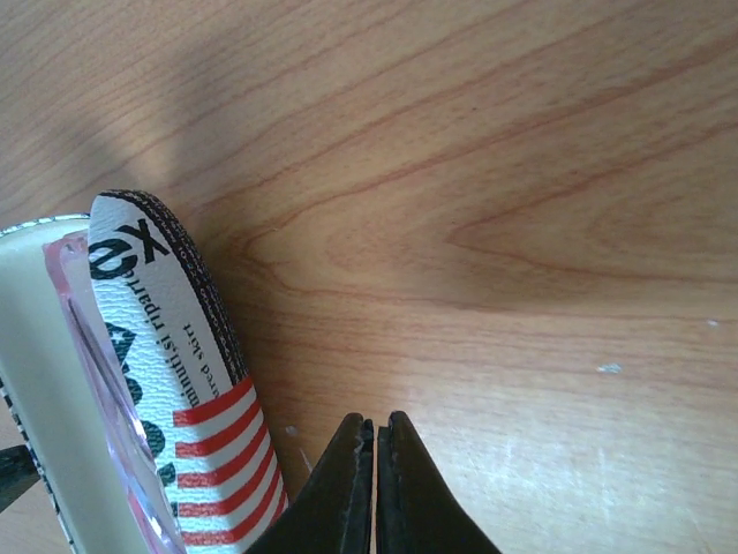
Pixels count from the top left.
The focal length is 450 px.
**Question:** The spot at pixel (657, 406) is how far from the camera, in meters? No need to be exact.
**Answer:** ~0.09 m.

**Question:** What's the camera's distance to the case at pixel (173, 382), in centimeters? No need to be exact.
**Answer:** ~10 cm.

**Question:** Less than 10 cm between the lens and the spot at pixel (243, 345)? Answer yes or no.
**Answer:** No.

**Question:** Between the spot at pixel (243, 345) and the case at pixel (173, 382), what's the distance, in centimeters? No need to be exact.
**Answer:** ~5 cm.

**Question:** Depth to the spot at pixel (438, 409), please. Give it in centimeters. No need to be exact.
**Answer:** ~12 cm.

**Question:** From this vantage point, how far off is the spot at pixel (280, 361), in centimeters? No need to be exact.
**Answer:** ~15 cm.

